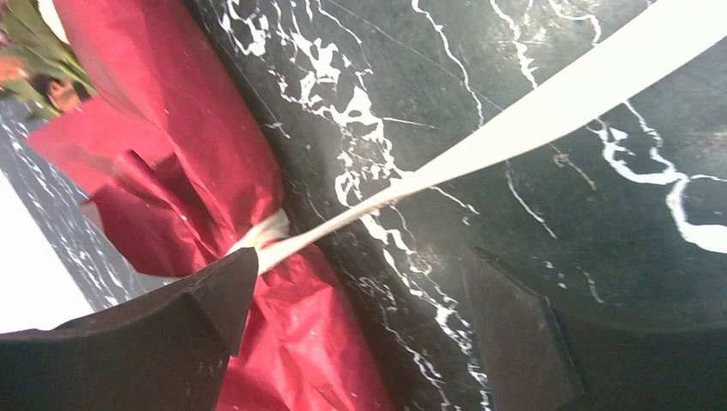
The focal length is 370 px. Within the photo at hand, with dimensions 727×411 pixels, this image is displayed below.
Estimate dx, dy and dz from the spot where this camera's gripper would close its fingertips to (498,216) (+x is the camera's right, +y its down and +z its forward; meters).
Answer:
(0.077, -0.014, 0.043)

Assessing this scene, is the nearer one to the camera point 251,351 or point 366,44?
point 366,44

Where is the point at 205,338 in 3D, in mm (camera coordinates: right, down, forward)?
(-43, 35, 101)

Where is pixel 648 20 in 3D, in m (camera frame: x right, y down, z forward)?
(0.106, -0.070, 0.136)

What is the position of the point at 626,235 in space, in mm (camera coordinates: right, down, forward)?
(117, 12, 164)

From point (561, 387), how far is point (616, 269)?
12.3 cm

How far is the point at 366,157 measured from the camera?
0.22 meters

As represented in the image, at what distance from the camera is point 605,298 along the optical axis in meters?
0.18

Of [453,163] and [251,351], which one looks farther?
[251,351]

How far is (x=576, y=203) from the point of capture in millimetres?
171

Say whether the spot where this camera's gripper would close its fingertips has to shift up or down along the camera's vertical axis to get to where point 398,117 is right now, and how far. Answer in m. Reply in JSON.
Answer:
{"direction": "up", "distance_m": 0.068}

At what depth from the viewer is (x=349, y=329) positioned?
23.7cm

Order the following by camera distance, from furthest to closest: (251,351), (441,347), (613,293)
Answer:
1. (251,351)
2. (441,347)
3. (613,293)

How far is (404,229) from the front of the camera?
8.88 inches

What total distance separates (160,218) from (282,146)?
0.09m

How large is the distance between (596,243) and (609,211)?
0.02 meters

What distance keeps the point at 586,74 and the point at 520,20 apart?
36 millimetres

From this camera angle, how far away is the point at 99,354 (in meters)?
0.06

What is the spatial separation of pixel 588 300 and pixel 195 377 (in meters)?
0.18

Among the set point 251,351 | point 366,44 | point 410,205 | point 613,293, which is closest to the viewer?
point 613,293

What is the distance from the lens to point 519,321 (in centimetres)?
9.6

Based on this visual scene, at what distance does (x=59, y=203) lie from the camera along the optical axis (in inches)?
19.77

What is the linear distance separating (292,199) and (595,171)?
0.607 feet

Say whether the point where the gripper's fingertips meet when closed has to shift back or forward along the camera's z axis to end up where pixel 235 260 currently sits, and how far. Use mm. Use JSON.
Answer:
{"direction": "back", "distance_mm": 23}

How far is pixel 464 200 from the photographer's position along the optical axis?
199mm

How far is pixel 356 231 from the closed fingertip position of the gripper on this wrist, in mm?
97

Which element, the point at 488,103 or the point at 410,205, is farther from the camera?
the point at 410,205
